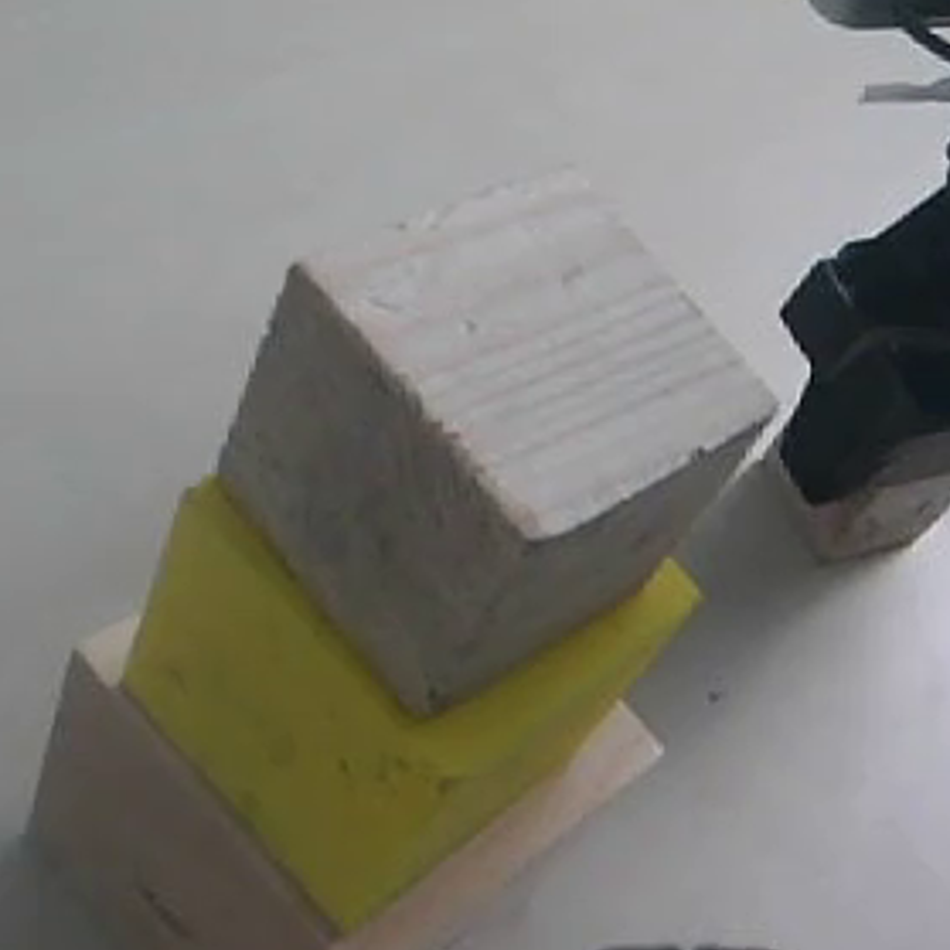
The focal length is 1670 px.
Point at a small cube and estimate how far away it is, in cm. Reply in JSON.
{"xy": [495, 420], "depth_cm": 21.2}
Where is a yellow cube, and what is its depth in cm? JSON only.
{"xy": [359, 723], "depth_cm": 24.7}
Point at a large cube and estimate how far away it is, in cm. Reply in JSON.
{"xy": [188, 876], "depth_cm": 30.6}
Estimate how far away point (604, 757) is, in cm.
32.0
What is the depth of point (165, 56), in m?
0.48
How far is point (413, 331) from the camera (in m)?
0.21
